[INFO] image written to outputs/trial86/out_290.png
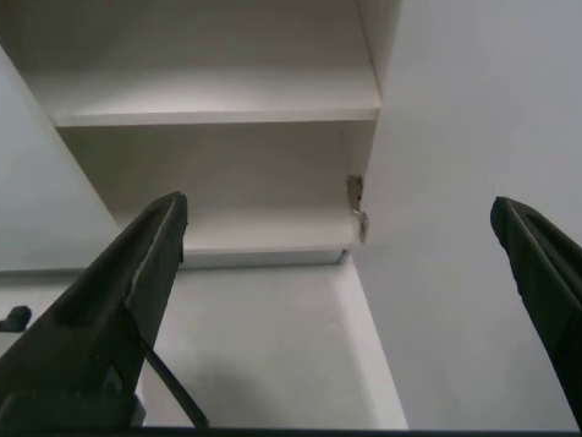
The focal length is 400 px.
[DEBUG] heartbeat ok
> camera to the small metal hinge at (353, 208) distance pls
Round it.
~61cm
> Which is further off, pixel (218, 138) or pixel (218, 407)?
pixel (218, 138)
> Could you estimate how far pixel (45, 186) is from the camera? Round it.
~54cm
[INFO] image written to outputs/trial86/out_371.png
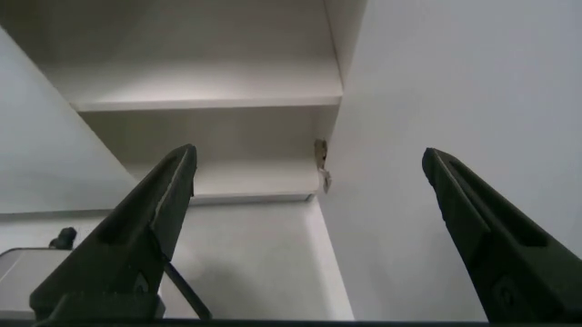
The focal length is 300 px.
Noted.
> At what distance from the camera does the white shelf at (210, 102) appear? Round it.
~42cm
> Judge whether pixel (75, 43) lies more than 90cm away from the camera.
no
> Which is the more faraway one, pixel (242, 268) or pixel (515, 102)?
pixel (242, 268)
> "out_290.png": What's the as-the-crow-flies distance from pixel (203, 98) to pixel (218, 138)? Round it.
~33cm
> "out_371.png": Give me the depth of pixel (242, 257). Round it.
~68cm
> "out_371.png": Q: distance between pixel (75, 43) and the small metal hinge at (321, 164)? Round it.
~45cm
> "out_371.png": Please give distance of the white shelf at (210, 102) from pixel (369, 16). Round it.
~23cm
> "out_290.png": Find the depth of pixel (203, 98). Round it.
~45cm
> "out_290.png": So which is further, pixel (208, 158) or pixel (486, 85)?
pixel (208, 158)
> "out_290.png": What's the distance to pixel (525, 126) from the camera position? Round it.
~22cm
